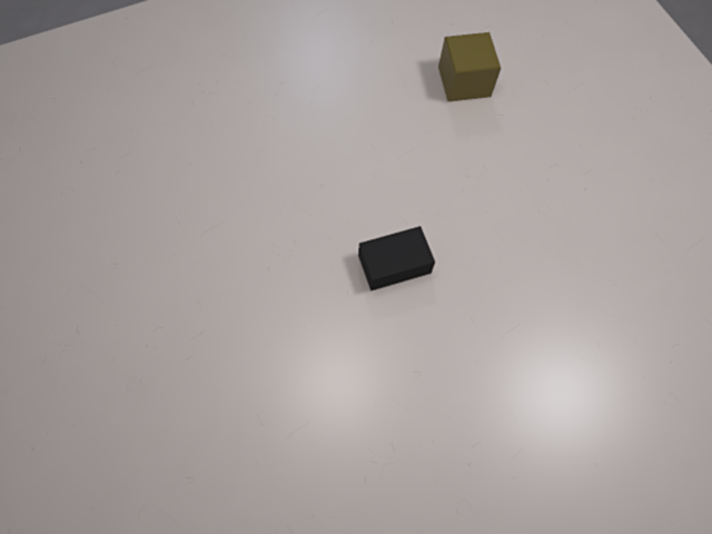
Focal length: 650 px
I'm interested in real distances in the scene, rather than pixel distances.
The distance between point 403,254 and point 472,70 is 0.203 m.
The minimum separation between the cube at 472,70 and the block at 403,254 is 0.162 m.
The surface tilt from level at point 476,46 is 0 deg.
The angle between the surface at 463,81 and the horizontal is 90 deg.
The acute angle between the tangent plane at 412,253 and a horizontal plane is 0 deg.
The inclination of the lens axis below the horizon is 66 deg.
